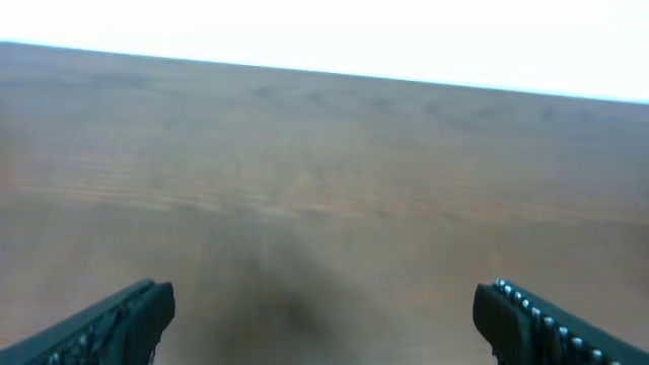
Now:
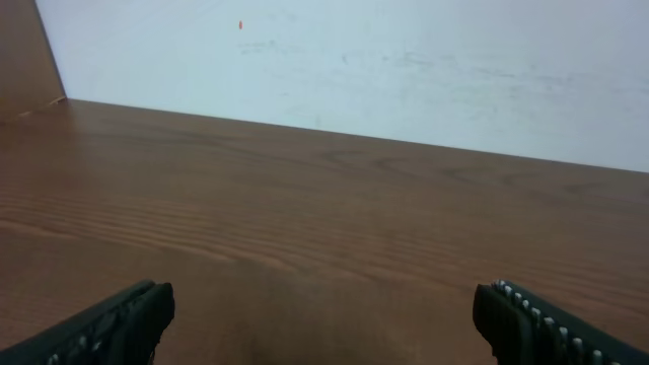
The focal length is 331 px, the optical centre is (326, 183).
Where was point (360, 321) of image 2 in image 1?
[294, 251]
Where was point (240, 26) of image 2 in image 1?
out of view
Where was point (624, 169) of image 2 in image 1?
[529, 93]
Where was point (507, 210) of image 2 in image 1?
[426, 139]
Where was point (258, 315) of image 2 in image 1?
[204, 257]
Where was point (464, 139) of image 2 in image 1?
[394, 69]
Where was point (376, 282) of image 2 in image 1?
[308, 216]
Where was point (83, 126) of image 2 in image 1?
out of view
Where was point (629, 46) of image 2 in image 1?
out of view
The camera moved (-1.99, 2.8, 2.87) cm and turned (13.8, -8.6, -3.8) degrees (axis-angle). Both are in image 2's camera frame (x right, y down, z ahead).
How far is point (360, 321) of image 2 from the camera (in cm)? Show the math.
Same point in image 1: (294, 251)
Lens distortion: small
Corrected for the turn = (294, 251) rotated by (-13.8, 8.6, 3.8) degrees = (336, 339)
Shift in x = 336 - 360 = -24 px
Pixels from centre = 336 - 326 = 10 px
Depth = (focal length × move right - pixels from centre × move ahead) / shift = (331 × (-1.99) - 10 × 2.87) / (-24) = (-658.69 - 28.7) / (-24) = -687.39 / (-24) = 28.6 cm
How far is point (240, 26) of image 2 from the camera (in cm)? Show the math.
Same point in image 1: out of view, so can't triangulate
Depth by eye ≈ 52.9 cm
